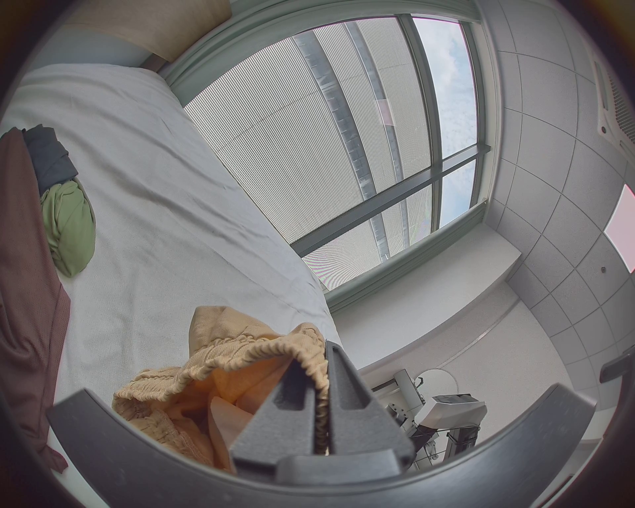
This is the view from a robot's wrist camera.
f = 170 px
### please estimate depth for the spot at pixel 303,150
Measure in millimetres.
1072 mm

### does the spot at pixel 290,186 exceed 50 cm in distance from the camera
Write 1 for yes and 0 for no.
1

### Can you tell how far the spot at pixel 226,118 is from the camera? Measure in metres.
0.782 m

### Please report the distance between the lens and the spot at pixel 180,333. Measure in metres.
0.234 m

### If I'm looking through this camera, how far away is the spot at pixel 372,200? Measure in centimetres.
149.9 cm

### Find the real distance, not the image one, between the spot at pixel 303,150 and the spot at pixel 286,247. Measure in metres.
0.705 m

